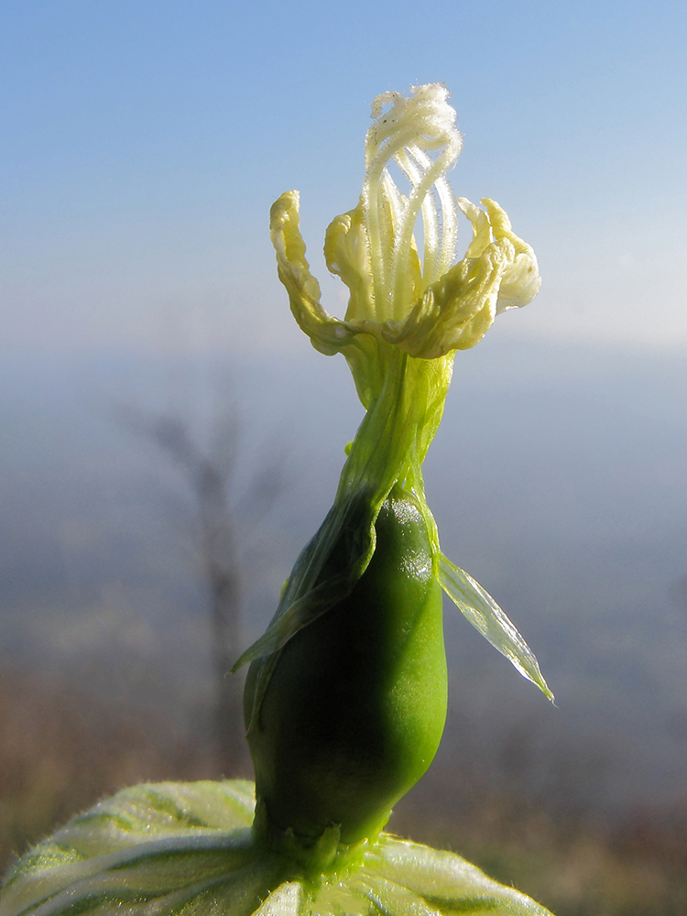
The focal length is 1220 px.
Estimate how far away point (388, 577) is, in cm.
4.5
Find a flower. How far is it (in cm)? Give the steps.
Pixel: (392, 248)
Edge pixels: (356, 380), (425, 86)
Size in pixels = √((425 − 356)² + (380 − 86)²) = 302 px
Actual size ≈ 1.2 cm
Distance from the camera = focal length × actual size ÷ size in pixels = 1220 × 1.2 ÷ 302 = 4.8 cm
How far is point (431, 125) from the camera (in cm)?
4.8
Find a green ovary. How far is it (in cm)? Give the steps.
Pixel: (358, 694)
Edge pixels: (303, 837), (421, 516)
Size in pixels = √((421 − 303)² + (837 − 516)²) = 342 px
Actual size ≈ 1.3 cm
Distance from the camera = focal length × actual size ÷ size in pixels = 1220 × 1.3 ÷ 342 = 4.6 cm
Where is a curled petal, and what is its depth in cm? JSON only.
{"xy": [302, 278], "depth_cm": 4.6}
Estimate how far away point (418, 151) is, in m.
0.049
